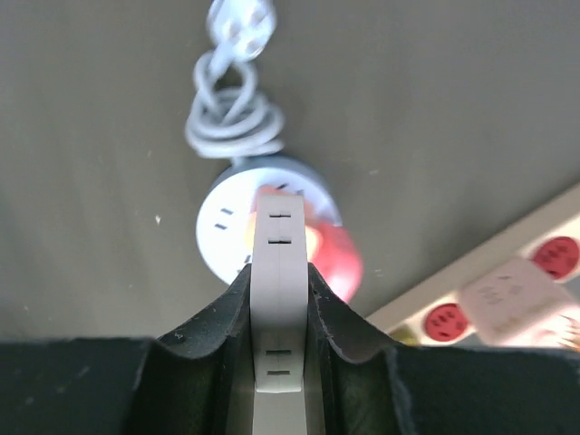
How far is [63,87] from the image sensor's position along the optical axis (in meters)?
0.235

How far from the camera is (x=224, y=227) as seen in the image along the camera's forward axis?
0.243m

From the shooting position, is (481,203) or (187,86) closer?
(187,86)

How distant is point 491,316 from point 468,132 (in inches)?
4.91

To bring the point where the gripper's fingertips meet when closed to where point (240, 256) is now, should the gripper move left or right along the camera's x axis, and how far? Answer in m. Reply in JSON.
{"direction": "left", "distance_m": 0.031}

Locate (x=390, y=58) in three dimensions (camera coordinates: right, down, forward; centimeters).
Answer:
(6.5, -10.4, 22.7)

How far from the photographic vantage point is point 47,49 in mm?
226

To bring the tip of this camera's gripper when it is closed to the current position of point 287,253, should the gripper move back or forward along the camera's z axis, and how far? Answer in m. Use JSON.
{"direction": "back", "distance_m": 0.043}

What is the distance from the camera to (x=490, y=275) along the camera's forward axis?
0.249 meters

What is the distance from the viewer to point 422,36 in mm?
222

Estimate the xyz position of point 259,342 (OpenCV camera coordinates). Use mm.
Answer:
(-9, 35, 102)

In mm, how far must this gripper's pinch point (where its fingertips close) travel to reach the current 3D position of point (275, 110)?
117

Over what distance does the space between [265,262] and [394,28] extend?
0.190 meters

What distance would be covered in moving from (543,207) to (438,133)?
0.340 ft

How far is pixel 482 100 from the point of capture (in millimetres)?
237

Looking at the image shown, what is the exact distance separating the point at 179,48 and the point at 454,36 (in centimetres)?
17.4

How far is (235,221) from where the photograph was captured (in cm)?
24.1

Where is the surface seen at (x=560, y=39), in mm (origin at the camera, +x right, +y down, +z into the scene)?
(171, -114, 222)

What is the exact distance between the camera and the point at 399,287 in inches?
11.74

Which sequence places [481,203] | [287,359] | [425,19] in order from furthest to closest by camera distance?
[481,203]
[425,19]
[287,359]

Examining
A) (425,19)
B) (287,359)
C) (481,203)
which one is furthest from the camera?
(481,203)

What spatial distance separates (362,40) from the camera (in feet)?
0.731

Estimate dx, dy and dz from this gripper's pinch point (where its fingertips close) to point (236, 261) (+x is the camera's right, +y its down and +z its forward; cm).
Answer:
(-3.4, 0.9, 10.5)

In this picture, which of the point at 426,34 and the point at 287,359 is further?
the point at 426,34

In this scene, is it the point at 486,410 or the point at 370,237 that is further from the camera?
the point at 370,237

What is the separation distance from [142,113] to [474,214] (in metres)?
0.254

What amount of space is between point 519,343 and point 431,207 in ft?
0.348
